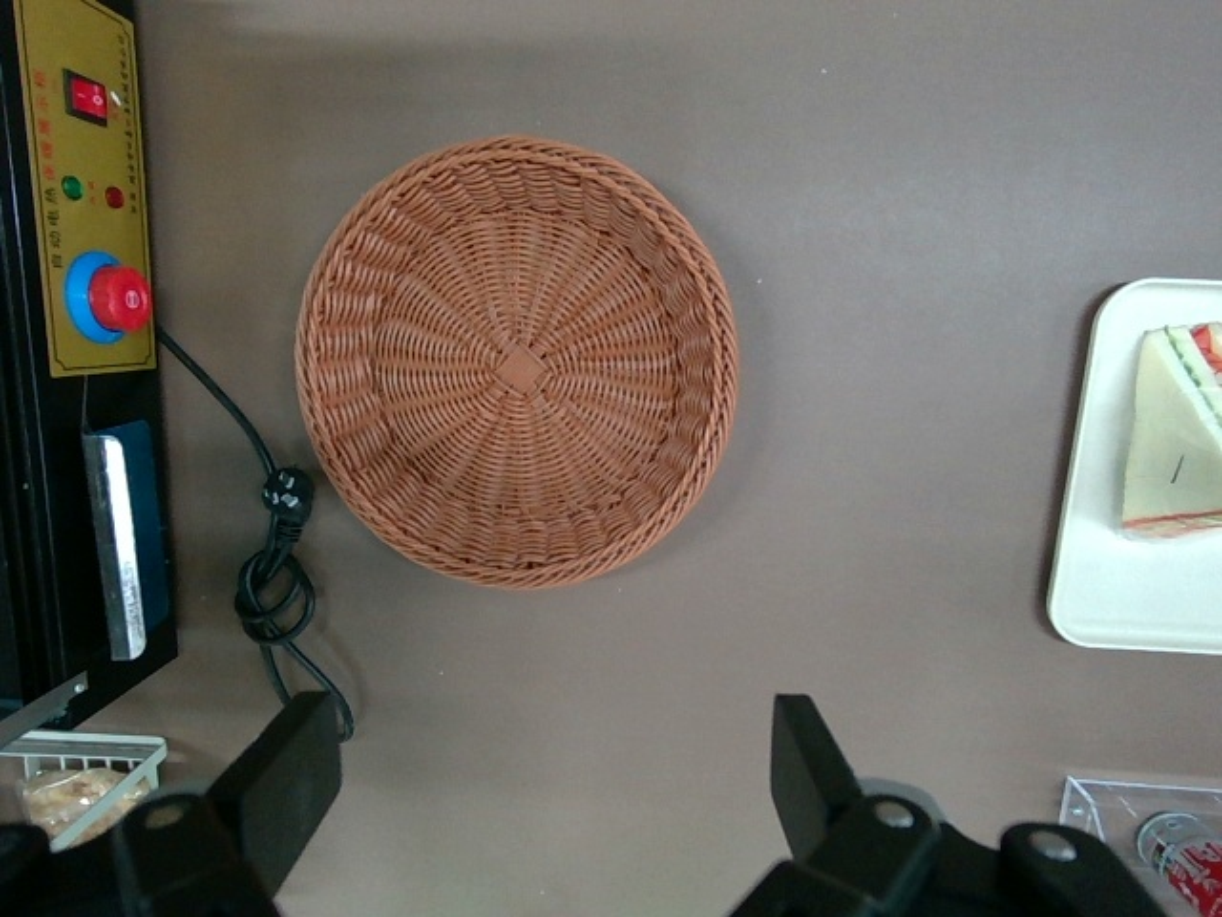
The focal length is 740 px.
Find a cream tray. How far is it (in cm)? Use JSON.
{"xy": [1125, 593], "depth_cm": 54.2}
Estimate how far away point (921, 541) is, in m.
0.55
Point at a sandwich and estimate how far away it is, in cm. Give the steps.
Location: (1169, 438)
Edge pixels: (1171, 327), (1171, 535)
Size in pixels = 535 - 327 = 208 px
True size ~ 14.1 cm
Depth = focal length * true size / size in pixels = 740 * 14.1 / 208 = 50.2 cm
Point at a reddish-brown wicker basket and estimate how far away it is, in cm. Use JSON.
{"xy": [516, 360], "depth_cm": 52.4}
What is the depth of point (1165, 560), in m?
0.54
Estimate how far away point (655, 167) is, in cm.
50.7
